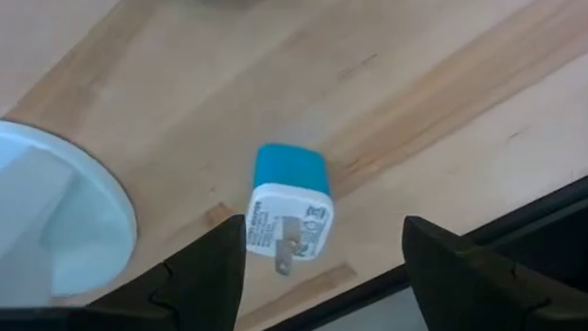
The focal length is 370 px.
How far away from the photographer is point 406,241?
10.5cm

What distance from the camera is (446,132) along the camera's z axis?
0.678ft

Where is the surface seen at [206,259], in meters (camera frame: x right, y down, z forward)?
(-0.018, 0.019, 0.075)

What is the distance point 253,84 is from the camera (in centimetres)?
19.1

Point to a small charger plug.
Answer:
(289,215)

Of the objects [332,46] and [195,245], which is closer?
[195,245]

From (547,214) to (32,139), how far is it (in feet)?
0.92

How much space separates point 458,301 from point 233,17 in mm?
148

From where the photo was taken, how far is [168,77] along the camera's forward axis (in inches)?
7.25

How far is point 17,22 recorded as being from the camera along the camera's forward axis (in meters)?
0.16

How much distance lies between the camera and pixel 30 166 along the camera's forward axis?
0.19 metres

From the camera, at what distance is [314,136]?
0.702 ft

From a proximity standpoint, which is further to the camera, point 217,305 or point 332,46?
point 332,46

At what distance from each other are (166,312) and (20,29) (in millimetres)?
169

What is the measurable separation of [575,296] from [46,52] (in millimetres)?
209

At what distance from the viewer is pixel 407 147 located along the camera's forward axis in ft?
0.69

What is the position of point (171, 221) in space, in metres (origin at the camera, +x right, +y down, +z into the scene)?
(-0.081, 0.037, 0.244)
